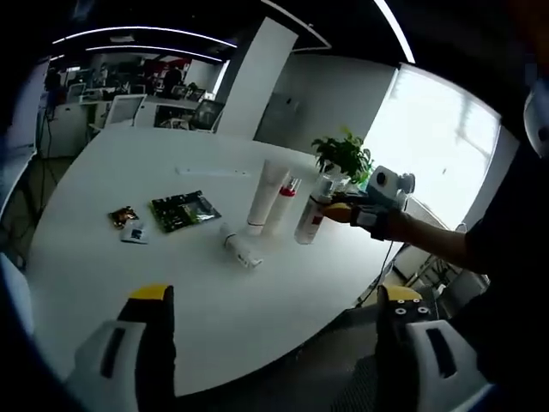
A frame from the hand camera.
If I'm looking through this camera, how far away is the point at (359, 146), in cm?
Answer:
101.3
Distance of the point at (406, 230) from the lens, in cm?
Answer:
28.7
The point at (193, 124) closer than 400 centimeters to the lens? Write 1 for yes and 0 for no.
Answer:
1
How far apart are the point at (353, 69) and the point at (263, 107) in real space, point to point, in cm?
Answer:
175.2
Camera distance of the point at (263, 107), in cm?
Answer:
284.6
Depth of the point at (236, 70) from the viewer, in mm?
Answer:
2208
